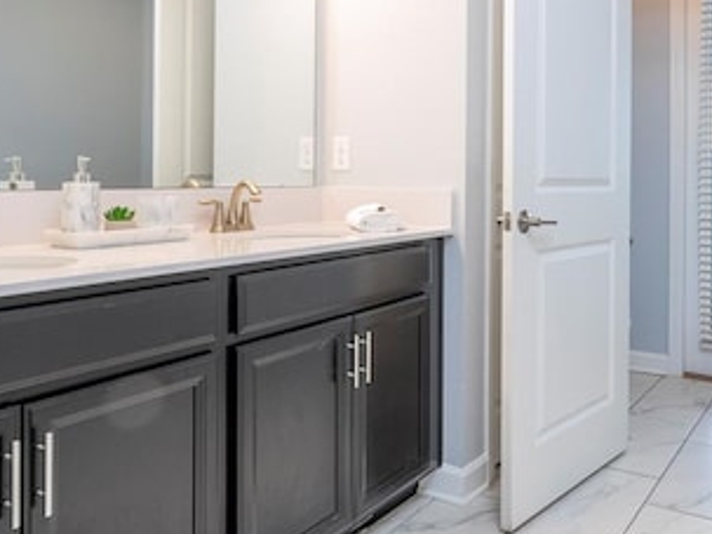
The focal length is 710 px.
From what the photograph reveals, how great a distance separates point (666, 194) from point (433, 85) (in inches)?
68.4

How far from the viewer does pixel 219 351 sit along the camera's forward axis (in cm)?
160

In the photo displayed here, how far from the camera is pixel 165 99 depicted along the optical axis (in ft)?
6.90

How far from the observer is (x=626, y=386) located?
2.59 meters

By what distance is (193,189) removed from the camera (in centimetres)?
220

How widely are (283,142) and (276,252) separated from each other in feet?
2.78

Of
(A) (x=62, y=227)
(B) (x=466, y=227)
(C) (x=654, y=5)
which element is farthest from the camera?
(C) (x=654, y=5)

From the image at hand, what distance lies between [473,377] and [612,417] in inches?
22.8

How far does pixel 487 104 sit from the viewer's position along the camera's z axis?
2.29m

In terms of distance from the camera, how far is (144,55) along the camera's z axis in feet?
6.70

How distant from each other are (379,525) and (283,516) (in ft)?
1.67

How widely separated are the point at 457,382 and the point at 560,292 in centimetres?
44

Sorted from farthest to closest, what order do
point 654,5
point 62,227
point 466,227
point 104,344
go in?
point 654,5, point 466,227, point 62,227, point 104,344

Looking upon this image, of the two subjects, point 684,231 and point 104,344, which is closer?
point 104,344

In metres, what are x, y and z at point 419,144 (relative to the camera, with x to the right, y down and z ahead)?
(0.21, -0.40, 2.29)

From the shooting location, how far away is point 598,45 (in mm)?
2285

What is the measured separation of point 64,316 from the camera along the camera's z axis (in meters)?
1.33

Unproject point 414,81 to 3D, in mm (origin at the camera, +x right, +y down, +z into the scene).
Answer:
(195, -610, 2278)

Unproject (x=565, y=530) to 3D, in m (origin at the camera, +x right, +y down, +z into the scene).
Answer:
(0.62, 0.76, 2.12)

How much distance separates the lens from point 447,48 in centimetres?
219

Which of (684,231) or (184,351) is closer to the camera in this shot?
(184,351)

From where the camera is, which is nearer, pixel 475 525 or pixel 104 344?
pixel 104 344

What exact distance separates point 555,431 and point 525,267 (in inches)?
22.1
